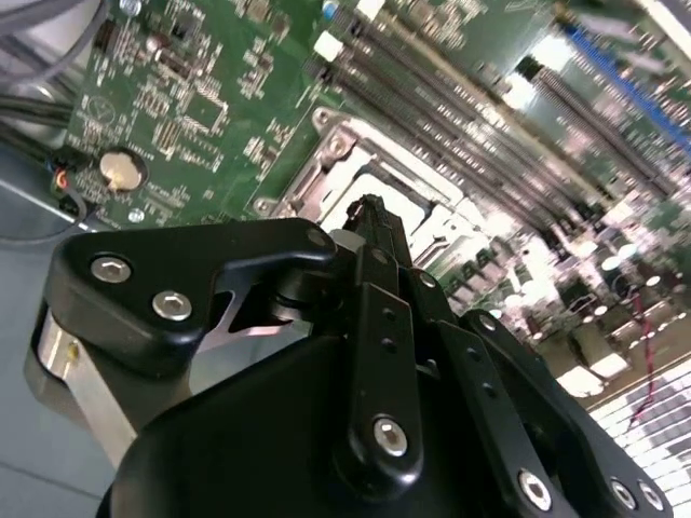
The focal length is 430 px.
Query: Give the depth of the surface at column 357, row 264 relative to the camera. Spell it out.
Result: Eleven centimetres
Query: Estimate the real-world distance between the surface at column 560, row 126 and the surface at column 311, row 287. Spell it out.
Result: Fourteen centimetres
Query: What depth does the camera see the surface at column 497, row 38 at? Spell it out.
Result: Seventeen centimetres
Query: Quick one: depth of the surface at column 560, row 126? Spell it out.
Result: Nineteen centimetres
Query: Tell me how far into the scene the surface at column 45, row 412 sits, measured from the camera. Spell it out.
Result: Sixteen centimetres
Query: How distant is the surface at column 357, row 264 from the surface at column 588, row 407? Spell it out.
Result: Twenty centimetres
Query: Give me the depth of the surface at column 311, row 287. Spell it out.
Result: Eleven centimetres
